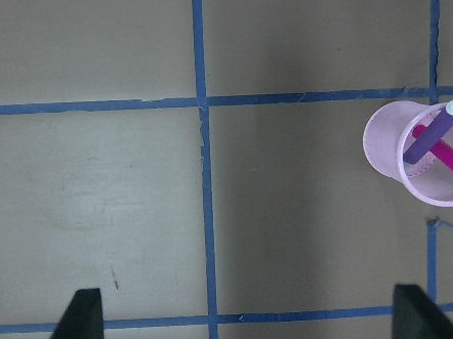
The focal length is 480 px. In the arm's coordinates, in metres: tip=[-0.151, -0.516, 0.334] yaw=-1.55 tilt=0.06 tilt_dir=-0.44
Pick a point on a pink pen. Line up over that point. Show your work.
Pink pen: pixel (449, 157)
Going straight down, the gripper lands at: (214, 159)
Gap right in the picture ≈ 0.208 m
Gap up in the picture ≈ 0.008 m
Picture right, in the arm's axes = (cos(yaw), sin(yaw)) = (cos(-1.55), sin(-1.55)) = (0.021, -1.000)
Picture up, in the arm's axes = (-sin(yaw), cos(yaw)) = (1.000, 0.021)
Move = gap right * picture right + gap up * picture up = 0.208 * (0.021, -1.000) + 0.008 * (1.000, 0.021) = (0.012, -0.208) m
Target = tip + move = (-0.151, -0.516) + (0.012, -0.208) = (-0.139, -0.724) m
Length of the move = sqrt(0.012^2 + (-0.208)^2) = 0.208 m
Lined up already (within 0.02 m)? 0.208 >= 0.02, so no
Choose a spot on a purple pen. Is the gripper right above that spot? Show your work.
Purple pen: pixel (452, 113)
Going straight down, the gripper lands at: (214, 159)
Gap right in the picture ≈ 0.188 m
Gap up in the picture ≈ 0.049 m
Picture right, in the arm's axes = (cos(yaw), sin(yaw)) = (cos(-1.55), sin(-1.55)) = (0.021, -1.000)
Picture up, in the arm's axes = (-sin(yaw), cos(yaw)) = (1.000, 0.021)
Move = gap right * picture right + gap up * picture up = 0.188 * (0.021, -1.000) + 0.049 * (1.000, 0.021) = (0.053, -0.187) m
Target = tip + move = (-0.151, -0.516) + (0.053, -0.187) = (-0.098, -0.703) m
Length of the move = sqrt(0.053^2 + (-0.187)^2) = 0.194 m
Lined up (within 0.02 m)? 0.194 >= 0.02, so no
